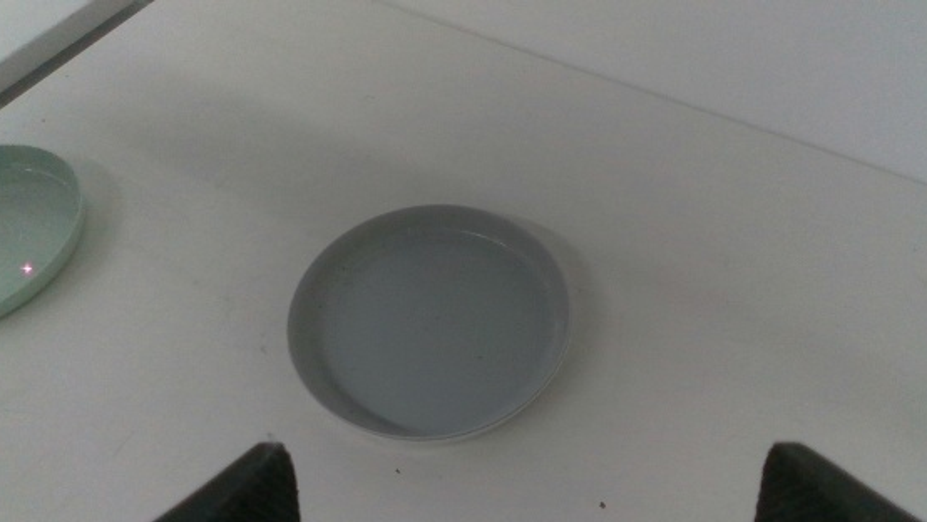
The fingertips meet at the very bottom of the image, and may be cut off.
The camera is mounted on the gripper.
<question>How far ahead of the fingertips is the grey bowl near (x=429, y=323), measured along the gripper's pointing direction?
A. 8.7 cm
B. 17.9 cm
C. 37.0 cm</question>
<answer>C</answer>
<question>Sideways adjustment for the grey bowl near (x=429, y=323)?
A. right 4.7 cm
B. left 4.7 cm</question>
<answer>B</answer>
